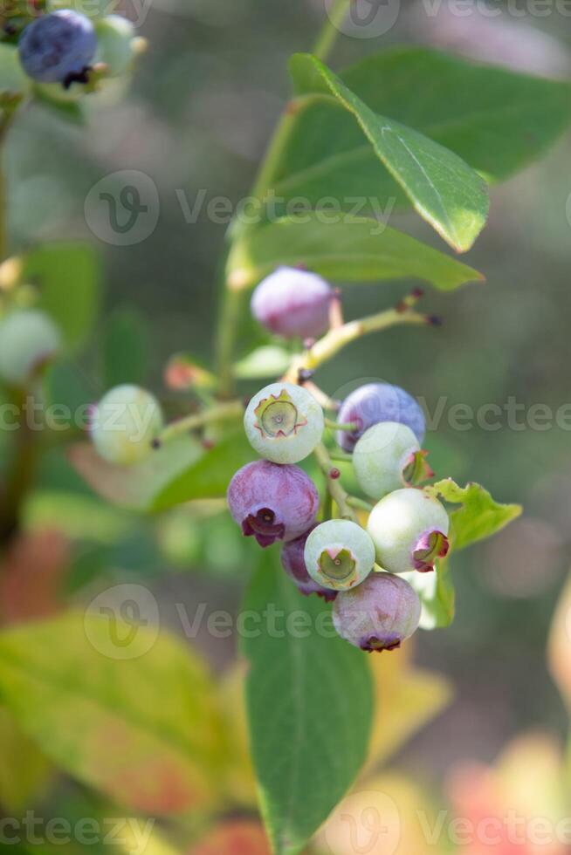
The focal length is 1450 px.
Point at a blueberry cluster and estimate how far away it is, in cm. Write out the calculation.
Position in the image: (377, 475)
Edges: (272, 274), (390, 648)
Size in pixels = √((390 - 272)² + (648 - 274)²) = 392 px
Physical size ≈ 5.2 cm
Depth = focal length · physical size / size in pixels = 1450 · 5.2 / 392 = 19.2 cm
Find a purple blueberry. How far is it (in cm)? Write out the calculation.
Position in the image: (272, 501)
Edges: (228, 489), (316, 513)
Size in pixels = √((316 - 228)² + (513 - 489)²) = 91 px
Physical size ≈ 1.2 cm
Depth = focal length · physical size / size in pixels = 1450 · 1.2 / 91 = 19.1 cm
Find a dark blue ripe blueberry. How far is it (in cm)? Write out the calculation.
Position in the image: (378, 412)
Edges: (337, 418), (419, 406)
Size in pixels = √((419 - 337)² + (418 - 406)²) = 83 px
Physical size ≈ 1.2 cm
Depth = focal length · physical size / size in pixels = 1450 · 1.2 / 83 = 21.0 cm
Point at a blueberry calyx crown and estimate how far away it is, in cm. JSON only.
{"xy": [278, 416], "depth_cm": 19.4}
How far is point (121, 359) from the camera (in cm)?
29.1
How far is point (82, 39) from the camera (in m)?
0.220
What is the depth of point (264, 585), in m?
0.246
